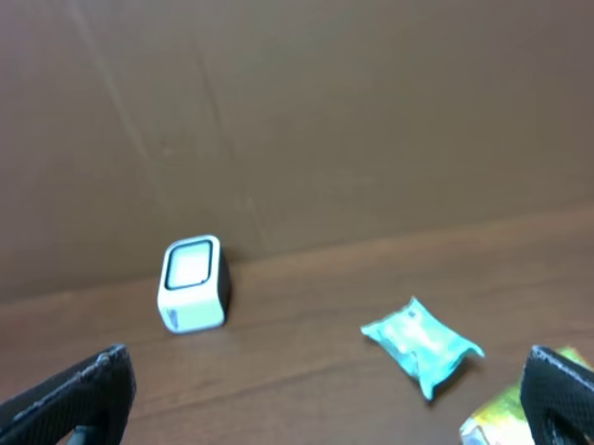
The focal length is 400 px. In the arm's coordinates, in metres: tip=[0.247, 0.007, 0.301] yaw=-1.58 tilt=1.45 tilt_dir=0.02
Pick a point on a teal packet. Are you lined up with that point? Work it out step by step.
Teal packet: at (423, 345)
Where the gripper would land if lowered straight down: below the picture
Offset right in the picture ~ 0.049 m
Offset up in the picture ~ 0.245 m
Picture right, in the arm's axes = (cos(yaw), sin(yaw)) = (cos(-1.58), sin(-1.58)) = (-0.009, -1.000)
Picture up, in the arm's axes = (-sin(yaw), cos(yaw)) = (1.000, -0.009)
Move = offset right * picture right + offset up * picture up = 0.049 * (-0.009, -1.000) + 0.245 * (1.000, -0.009) = (0.245, -0.051) m
Target = tip + move = (0.247, 0.007) + (0.245, -0.051) = (0.492, -0.044) m
Distance to move = sqrt(0.245**2 + (-0.051)**2) = 0.250 m
Lined up (within 0.02 m)? 0.250 >= 0.02, so no
